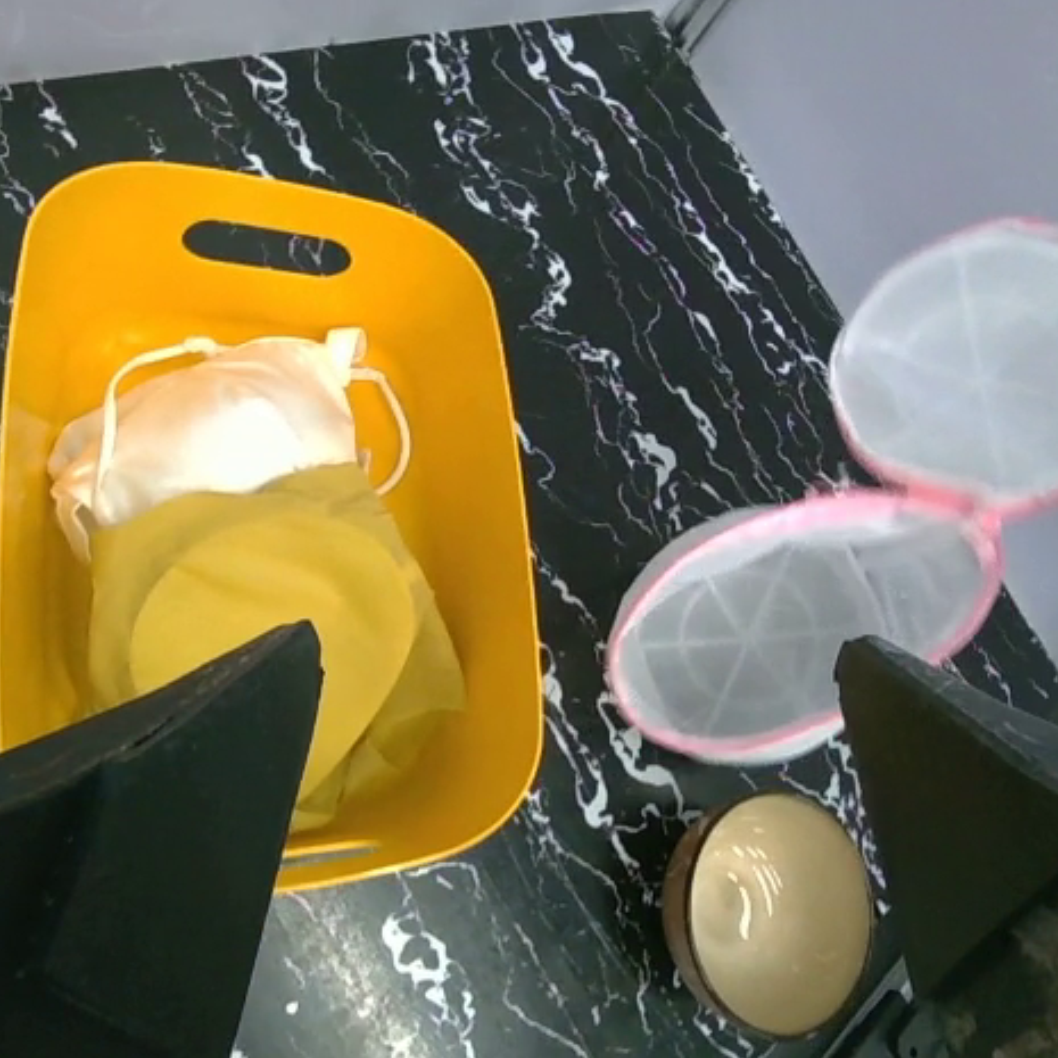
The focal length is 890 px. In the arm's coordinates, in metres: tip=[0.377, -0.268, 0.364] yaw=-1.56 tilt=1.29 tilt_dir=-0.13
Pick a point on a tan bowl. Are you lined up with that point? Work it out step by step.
Tan bowl: pixel (765, 888)
Going straight down, the gripper lands at: (255, 810)
Error right in the picture ~ 0.298 m
Error up in the picture ~ -0.031 m
Picture right, in the arm's axes = (cos(yaw), sin(yaw)) = (cos(-1.56), sin(-1.56)) = (0.011, -1.000)
Picture up, in the arm's axes = (-sin(yaw), cos(yaw)) = (1.000, 0.011)
Move = error right * picture right + error up * picture up = 0.298 * (0.011, -1.000) + (-0.031) * (1.000, 0.011) = (-0.028, -0.298) m
New position = tip + move = (0.377, -0.268) + (-0.028, -0.298) = (0.349, -0.566) m
Distance to move = sqrt((-0.028)**2 + (-0.298)**2) = 0.299 m
Lined up (within 0.02 m)? 0.299 >= 0.02, so no
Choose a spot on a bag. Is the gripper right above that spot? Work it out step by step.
Bag: pixel (235, 422)
Going straight down, the gripper lands at: (255, 810)
Error right in the picture ~ -0.046 m
Error up in the picture ~ 0.166 m
Picture right, in the arm's axes = (cos(yaw), sin(yaw)) = (cos(-1.56), sin(-1.56)) = (0.011, -1.000)
Picture up, in the arm's axes = (-sin(yaw), cos(yaw)) = (1.000, 0.011)
Move = error right * picture right + error up * picture up = -0.046 * (0.011, -1.000) + 0.166 * (1.000, 0.011) = (0.165, 0.048) m
New position = tip + move = (0.377, -0.268) + (0.165, 0.048) = (0.542, -0.220) m
Distance to move = sqrt(0.165**2 + 0.048**2) = 0.172 m
Lined up (within 0.02 m)? 0.172 >= 0.02, so no
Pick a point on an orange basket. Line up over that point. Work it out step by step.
Orange basket: pixel (114, 287)
Going straight down, the gripper lands at: (255, 810)
Error right in the picture ~ -0.112 m
Error up in the picture ~ 0.239 m
Picture right, in the arm's axes = (cos(yaw), sin(yaw)) = (cos(-1.56), sin(-1.56)) = (0.011, -1.000)
Picture up, in the arm's axes = (-sin(yaw), cos(yaw)) = (1.000, 0.011)
Move = error right * picture right + error up * picture up = -0.112 * (0.011, -1.000) + 0.239 * (1.000, 0.011) = (0.238, 0.115) m
New position = tip + move = (0.377, -0.268) + (0.238, 0.115) = (0.615, -0.153) m
Distance to move = sqrt(0.238**2 + 0.115**2) = 0.264 m
Already lined up (within 0.02 m)? 0.264 >= 0.02, so no
